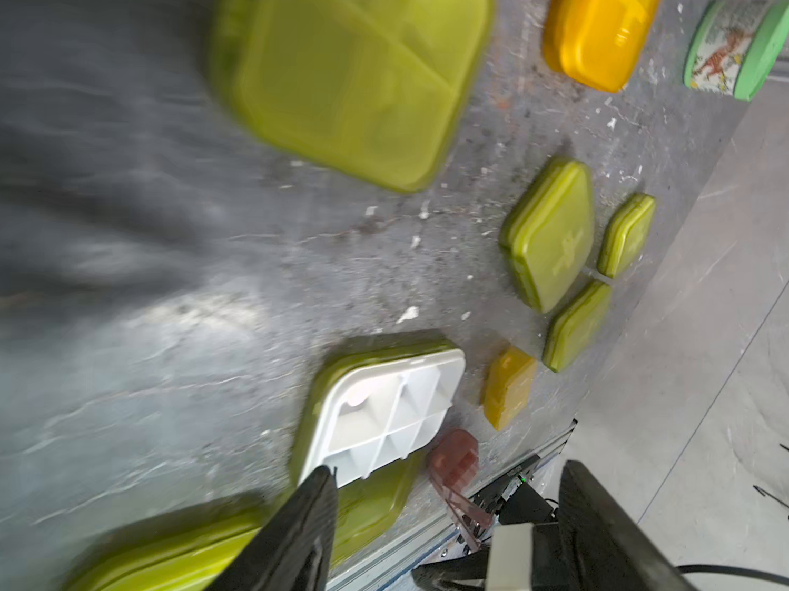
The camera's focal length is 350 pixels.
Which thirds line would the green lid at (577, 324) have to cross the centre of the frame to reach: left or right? left
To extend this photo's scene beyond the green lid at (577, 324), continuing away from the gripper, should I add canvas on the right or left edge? right
